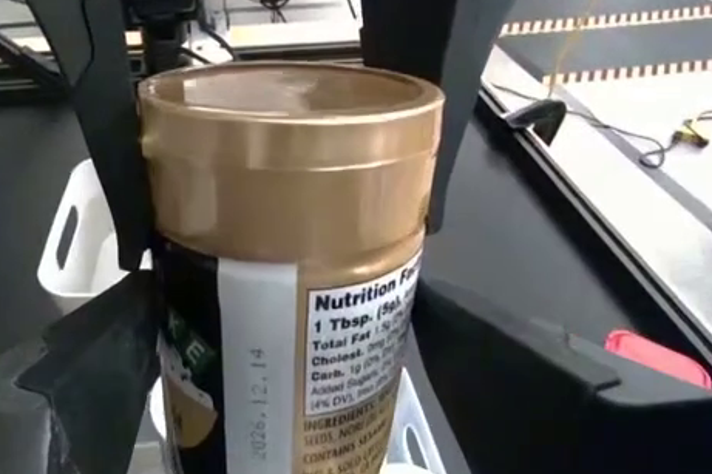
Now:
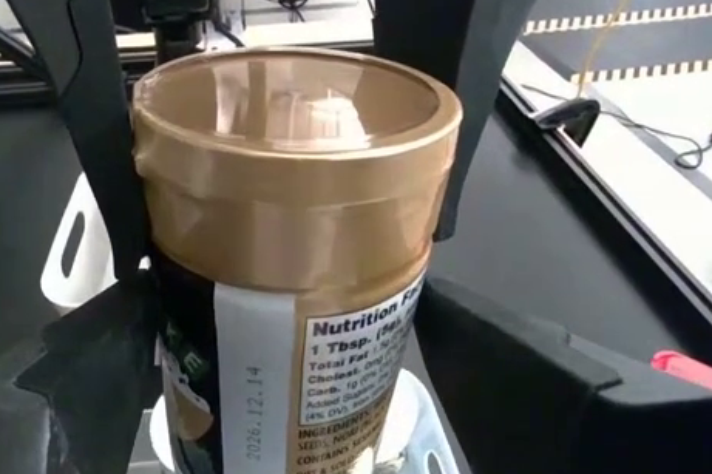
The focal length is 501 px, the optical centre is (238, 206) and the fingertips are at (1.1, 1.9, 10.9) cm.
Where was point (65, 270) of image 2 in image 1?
[60, 263]
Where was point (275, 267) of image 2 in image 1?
[277, 238]
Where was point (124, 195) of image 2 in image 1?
[129, 181]
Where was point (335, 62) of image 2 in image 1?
[328, 70]
